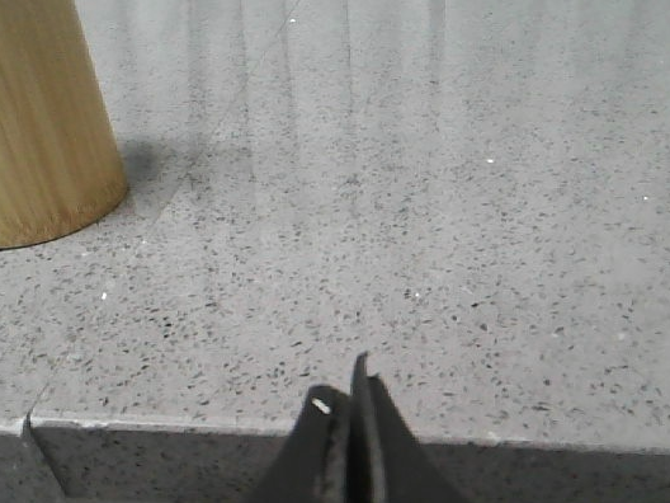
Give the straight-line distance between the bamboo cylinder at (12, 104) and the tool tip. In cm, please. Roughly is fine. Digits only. 19
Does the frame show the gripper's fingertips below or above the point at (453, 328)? below
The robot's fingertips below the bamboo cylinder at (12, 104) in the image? yes
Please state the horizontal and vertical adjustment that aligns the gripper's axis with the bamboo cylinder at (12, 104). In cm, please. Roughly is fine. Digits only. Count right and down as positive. -12, -4
